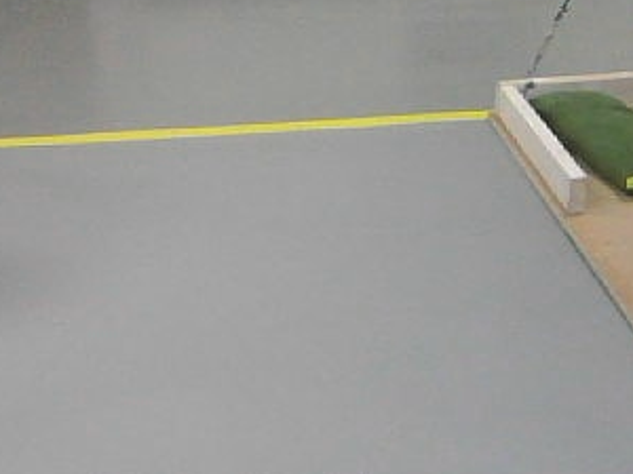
How much distance separates the camera from the spot at 545,140?
Answer: About 7 ft.
Looking at this photo, is the spot at 615,41 or the spot at 623,420 farther from where the picture was taken?
Answer: The spot at 615,41.
Give the depth of the spot at 536,140 relative to the camera.
Answer: About 7 ft.
